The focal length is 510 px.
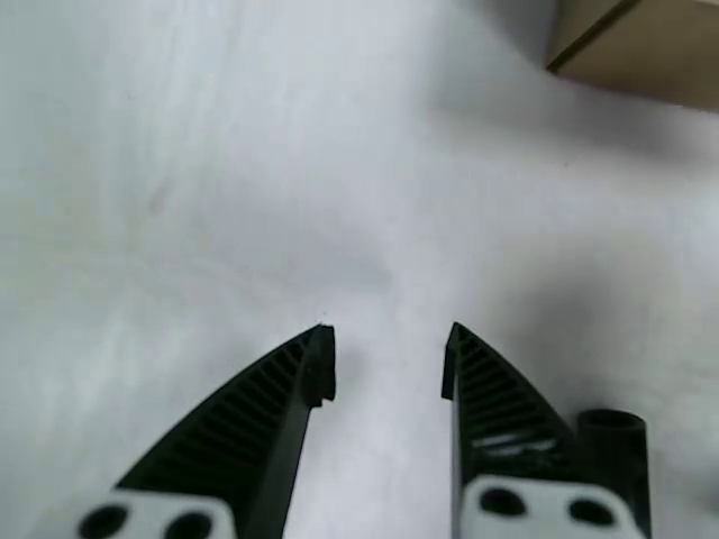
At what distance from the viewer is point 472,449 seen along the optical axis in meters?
0.089

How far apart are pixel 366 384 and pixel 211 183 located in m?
0.076

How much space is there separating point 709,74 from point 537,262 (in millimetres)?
64

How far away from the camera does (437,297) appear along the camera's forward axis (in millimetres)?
152

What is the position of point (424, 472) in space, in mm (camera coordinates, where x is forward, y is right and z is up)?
(153, 19, -61)

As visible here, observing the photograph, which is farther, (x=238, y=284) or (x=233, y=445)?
(x=238, y=284)

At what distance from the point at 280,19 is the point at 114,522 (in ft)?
0.443

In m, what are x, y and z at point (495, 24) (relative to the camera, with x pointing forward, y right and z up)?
(0.152, 0.041, 0.073)

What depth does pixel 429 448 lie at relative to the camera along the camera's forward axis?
153 mm

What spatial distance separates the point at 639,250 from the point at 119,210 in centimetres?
15.6

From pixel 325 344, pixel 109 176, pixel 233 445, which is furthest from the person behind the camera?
pixel 109 176

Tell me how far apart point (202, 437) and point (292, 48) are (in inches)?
4.42

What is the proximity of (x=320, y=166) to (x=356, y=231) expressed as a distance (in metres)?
0.022

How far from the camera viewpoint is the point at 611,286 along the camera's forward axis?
154mm

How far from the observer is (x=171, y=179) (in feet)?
0.491

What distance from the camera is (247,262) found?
15.1 cm

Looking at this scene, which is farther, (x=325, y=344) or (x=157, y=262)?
(x=157, y=262)

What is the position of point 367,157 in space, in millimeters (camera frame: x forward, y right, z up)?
(151, 2, 33)

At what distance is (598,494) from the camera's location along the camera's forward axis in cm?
7.5

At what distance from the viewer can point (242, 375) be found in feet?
0.357

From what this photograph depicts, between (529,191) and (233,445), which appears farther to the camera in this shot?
(529,191)

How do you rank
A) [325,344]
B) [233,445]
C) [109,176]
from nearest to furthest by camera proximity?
[233,445]
[325,344]
[109,176]

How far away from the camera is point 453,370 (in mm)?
118
